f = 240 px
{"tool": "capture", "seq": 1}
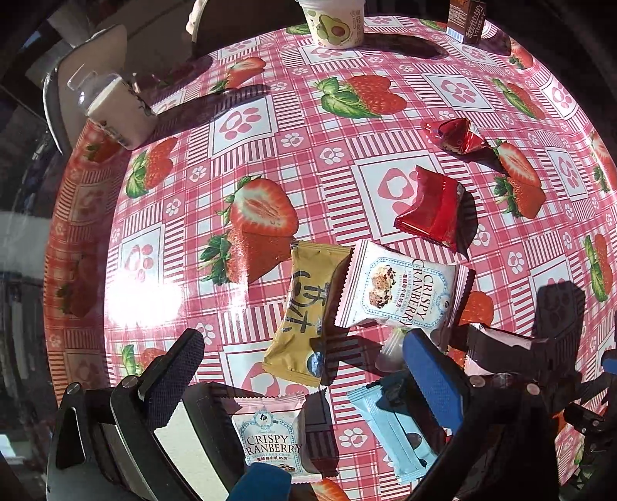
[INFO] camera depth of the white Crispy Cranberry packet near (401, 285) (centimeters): 14
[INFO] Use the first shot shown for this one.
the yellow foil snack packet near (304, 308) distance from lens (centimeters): 15
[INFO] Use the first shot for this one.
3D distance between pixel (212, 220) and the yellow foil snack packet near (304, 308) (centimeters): 11
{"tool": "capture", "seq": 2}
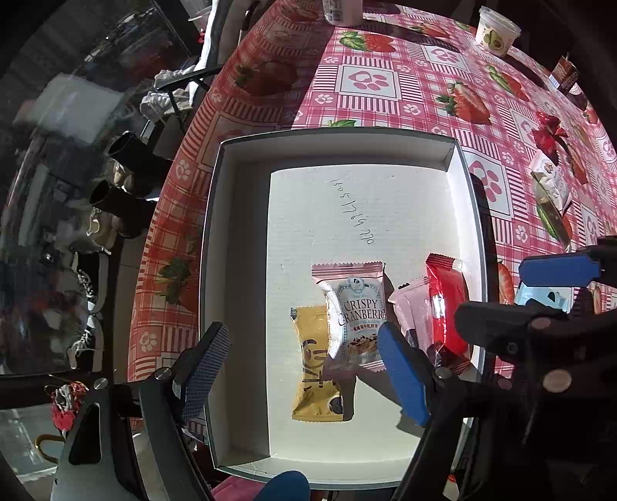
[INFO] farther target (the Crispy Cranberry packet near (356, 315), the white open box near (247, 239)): white open box
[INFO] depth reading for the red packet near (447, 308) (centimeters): 14
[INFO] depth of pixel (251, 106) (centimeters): 23
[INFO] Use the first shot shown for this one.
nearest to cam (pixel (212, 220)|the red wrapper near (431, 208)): red wrapper near (431, 208)
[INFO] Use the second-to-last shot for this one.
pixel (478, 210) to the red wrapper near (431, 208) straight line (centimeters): 6
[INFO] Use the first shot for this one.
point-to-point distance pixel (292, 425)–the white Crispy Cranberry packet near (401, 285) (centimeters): 11
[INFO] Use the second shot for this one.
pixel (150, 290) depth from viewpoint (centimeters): 16
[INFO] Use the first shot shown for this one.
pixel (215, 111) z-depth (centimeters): 23
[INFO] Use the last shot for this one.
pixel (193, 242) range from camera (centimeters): 20
